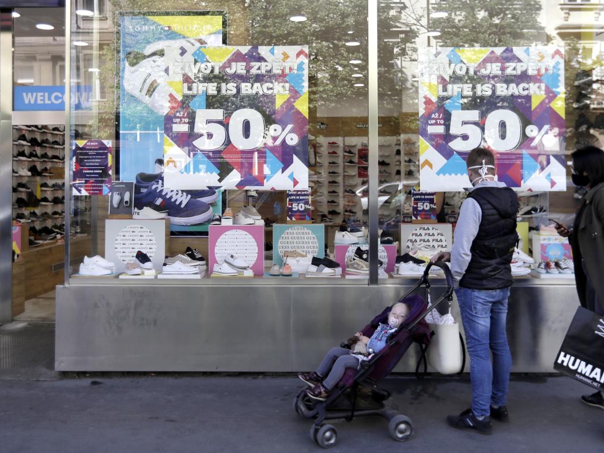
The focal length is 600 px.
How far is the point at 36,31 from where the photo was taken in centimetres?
800

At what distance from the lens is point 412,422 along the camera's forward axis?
4.35 metres

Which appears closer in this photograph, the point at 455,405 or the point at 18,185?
the point at 455,405

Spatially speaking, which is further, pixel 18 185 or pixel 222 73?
pixel 18 185

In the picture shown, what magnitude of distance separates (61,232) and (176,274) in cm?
412

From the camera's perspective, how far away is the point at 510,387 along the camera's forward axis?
5.11 meters

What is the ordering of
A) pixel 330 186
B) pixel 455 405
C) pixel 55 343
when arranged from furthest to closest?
pixel 330 186 > pixel 55 343 > pixel 455 405

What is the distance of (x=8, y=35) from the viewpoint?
7454mm

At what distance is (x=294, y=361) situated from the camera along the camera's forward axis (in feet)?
17.6

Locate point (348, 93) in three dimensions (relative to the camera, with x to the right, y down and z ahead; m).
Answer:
(0.55, -1.57, 7.01)

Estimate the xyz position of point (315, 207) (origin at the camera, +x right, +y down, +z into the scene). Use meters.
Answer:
(0.15, -0.21, 6.65)

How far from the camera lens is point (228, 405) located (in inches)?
186

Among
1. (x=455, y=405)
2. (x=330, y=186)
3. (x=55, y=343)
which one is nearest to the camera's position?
(x=455, y=405)

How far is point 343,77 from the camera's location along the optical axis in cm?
698

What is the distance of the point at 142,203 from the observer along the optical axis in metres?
6.07

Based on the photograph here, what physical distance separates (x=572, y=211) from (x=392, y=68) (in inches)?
91.7

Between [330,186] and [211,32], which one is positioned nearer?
[211,32]

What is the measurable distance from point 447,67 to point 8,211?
5532 mm

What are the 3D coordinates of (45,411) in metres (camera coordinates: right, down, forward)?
(-1.98, 1.43, 4.65)

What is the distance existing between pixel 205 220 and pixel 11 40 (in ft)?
11.9

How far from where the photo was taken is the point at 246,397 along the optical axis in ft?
16.1

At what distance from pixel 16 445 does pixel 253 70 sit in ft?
12.3

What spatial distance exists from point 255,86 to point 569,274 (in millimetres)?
3472
